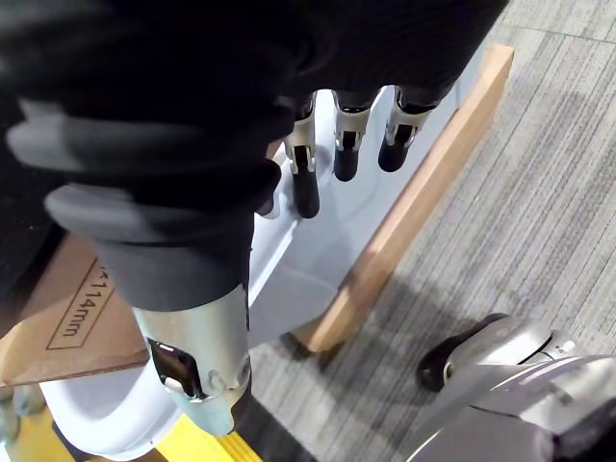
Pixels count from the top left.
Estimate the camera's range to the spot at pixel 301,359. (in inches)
approximately 26.2 inches
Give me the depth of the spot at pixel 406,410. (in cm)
approximately 56.2 centimeters
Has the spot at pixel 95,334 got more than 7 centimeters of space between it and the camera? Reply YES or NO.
YES
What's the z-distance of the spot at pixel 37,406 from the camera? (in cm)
approximately 63.6 centimeters
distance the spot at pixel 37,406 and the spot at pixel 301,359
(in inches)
approximately 23.6 inches
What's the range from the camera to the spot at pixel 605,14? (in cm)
approximately 54.1 centimeters
